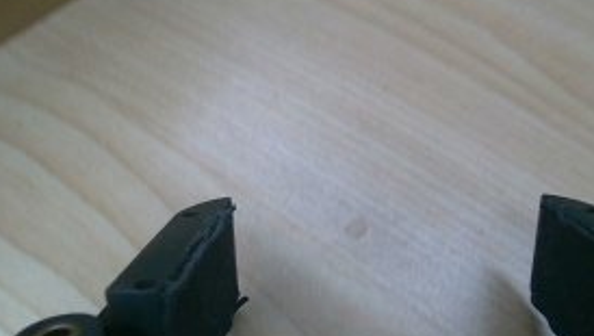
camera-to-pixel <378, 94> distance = 140 mm.
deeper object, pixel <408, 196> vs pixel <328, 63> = Pixel <328, 63>.
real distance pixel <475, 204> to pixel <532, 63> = 57 mm.
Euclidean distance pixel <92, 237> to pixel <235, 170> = 38 mm.
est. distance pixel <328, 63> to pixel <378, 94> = 19 mm.
